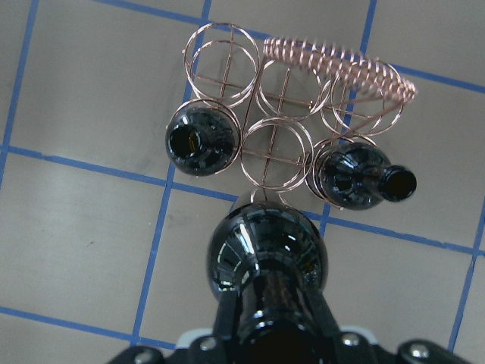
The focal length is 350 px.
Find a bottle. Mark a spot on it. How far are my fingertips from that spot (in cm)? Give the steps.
Where the fingertips would meet: pixel (270, 311), depth ≈ 16.0 cm
Bottle: pixel (358, 177), depth ≈ 32.0 cm
Ahead = object depth − fingertip depth = 32.0 − 16.0 = 16.0 cm
Right of the fingertips ≈ 9.0 cm
Down from the fingertips ≈ -6.2 cm
Distance = √(ahead² + right² + down²) = √(16.0² + 9.0² + (-6.2)²) = 19.4 cm
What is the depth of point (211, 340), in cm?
11.3
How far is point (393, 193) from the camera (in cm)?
27.1
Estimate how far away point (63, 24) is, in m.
0.503
